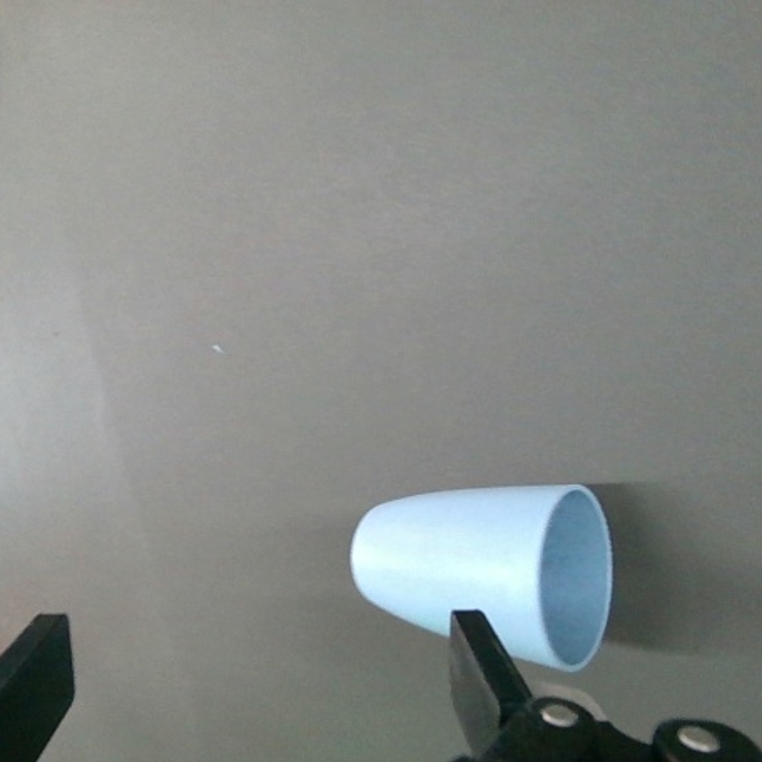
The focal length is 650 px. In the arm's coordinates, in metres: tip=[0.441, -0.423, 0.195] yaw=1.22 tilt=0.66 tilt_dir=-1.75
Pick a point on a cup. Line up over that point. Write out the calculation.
Cup: at (520, 555)
Where the gripper would land: (506, 482)
Offset right in the picture ≈ 0.022 m
Offset up in the picture ≈ -0.016 m
Picture right, in the arm's axes = (cos(yaw), sin(yaw)) = (cos(1.22), sin(1.22)) = (0.344, 0.939)
Picture up, in the arm's axes = (-sin(yaw), cos(yaw)) = (-0.939, 0.344)
Move = offset right · picture right + offset up · picture up = 0.022 · (0.344, 0.939) + (-0.016) · (-0.939, 0.344) = (0.023, 0.015) m
New position = tip + move = (0.441, -0.423) + (0.023, 0.015) = (0.464, -0.408) m
Distance to move = √(0.023² + 0.015²) = 0.027 m
Lined up to begin with (within 0.02 m)? 0.027 ≥ 0.02, so no
